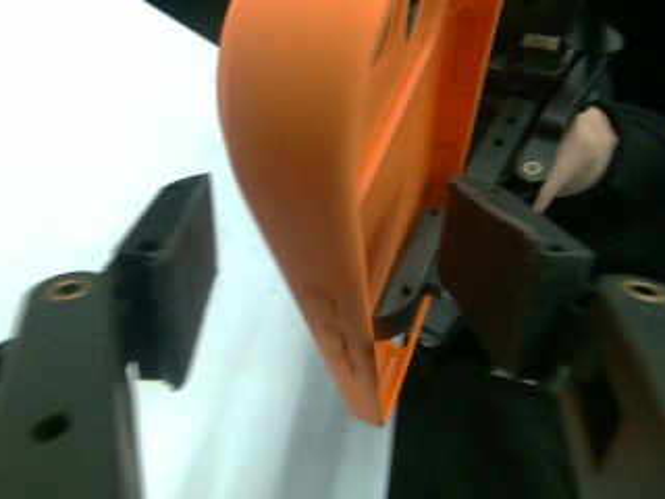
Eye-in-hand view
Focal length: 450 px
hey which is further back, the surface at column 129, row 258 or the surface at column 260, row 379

The surface at column 260, row 379.

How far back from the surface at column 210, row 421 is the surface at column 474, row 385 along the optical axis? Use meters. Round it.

0.12 metres.

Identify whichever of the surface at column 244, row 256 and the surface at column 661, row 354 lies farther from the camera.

The surface at column 244, row 256.

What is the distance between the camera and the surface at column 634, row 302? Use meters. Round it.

0.07 metres.

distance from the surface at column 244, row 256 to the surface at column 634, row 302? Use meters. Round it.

0.27 metres.

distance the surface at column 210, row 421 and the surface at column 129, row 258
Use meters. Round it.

0.19 metres.

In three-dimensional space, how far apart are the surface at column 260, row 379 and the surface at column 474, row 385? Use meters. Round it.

0.18 metres.

